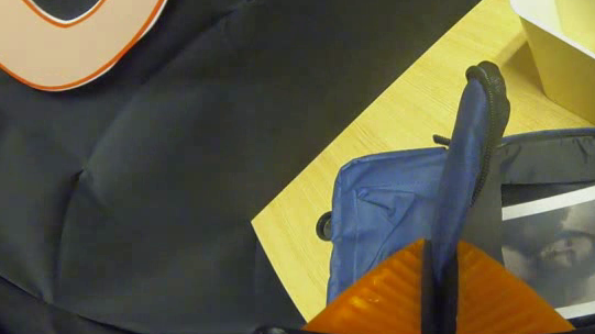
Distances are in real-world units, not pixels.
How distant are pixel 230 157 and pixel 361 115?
0.251m

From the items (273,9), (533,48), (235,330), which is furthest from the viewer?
(235,330)

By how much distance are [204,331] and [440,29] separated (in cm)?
78.8

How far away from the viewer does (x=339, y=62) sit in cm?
51.3

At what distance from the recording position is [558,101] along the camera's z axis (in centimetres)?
38.0

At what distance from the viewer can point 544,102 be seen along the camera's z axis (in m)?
0.402

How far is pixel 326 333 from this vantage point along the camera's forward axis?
0.271ft

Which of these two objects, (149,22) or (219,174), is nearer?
(149,22)

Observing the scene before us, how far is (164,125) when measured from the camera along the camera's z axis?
473mm

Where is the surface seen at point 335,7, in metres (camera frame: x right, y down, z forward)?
(0.041, -0.244, 0.432)

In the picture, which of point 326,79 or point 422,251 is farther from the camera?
point 326,79

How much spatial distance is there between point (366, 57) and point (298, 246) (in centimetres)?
38.3

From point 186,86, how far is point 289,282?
0.392 m

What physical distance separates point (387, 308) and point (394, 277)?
0.020 m

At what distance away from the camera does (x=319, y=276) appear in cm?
56.0

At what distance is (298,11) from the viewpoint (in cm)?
41.7

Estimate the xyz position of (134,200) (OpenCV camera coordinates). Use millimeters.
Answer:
(-267, 71, 523)

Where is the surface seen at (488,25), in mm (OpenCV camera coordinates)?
(335, -288, 513)

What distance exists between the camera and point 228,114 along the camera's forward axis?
1.660 ft

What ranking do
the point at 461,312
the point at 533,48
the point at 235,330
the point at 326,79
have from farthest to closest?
the point at 235,330 → the point at 326,79 → the point at 533,48 → the point at 461,312

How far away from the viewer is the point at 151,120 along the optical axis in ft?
1.502

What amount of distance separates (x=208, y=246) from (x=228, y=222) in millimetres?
68

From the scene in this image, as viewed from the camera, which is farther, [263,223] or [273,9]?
[263,223]
